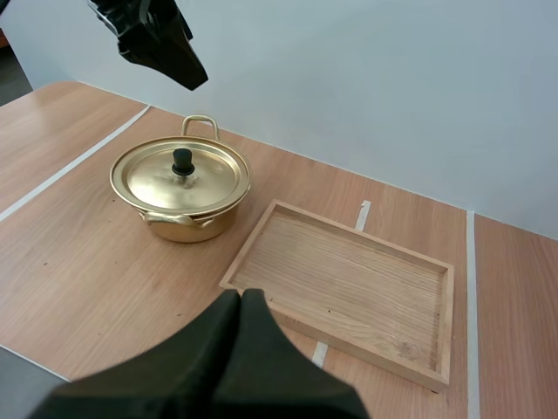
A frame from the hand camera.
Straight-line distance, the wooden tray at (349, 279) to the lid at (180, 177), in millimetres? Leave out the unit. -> 246
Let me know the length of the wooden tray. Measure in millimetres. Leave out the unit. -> 260
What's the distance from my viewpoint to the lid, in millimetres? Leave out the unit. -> 419
